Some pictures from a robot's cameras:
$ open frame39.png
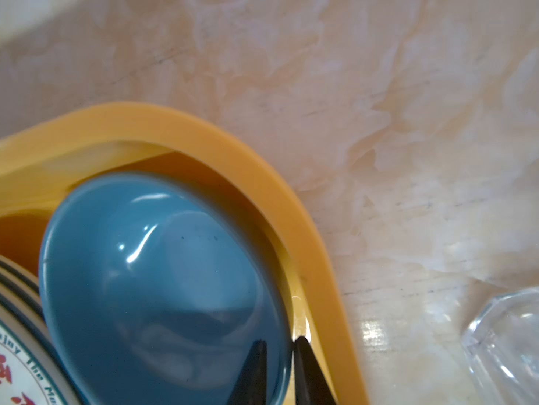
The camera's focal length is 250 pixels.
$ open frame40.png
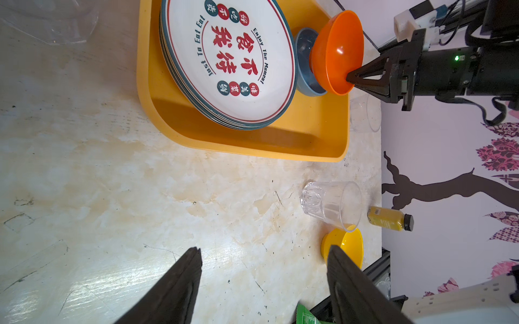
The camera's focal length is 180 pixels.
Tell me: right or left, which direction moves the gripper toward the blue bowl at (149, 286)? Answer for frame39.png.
Left

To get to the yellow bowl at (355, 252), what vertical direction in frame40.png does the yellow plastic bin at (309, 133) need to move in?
Down

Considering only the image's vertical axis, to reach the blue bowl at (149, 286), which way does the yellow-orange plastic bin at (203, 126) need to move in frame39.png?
Down

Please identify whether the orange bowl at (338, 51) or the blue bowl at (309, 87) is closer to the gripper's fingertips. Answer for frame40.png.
The blue bowl

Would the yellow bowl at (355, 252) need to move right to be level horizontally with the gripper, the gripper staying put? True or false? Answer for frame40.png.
False

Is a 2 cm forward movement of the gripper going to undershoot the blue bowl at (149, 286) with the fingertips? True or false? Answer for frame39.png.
True

